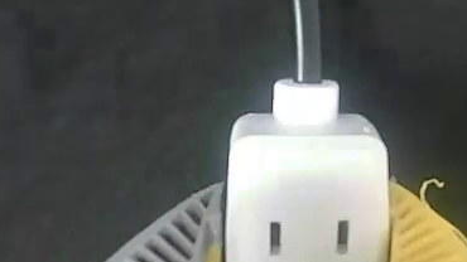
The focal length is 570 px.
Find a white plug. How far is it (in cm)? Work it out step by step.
Pixel: (308, 166)
Opposite edges: (226, 229), (388, 229)
Apparent size = 388 - 226 = 162 px
Real size ~ 3.1 cm
Depth = focal length * real size / apparent size = 570 * 3.1 / 162 = 10.9 cm
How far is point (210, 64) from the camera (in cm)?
12.6
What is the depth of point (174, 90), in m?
0.128
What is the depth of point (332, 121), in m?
0.115
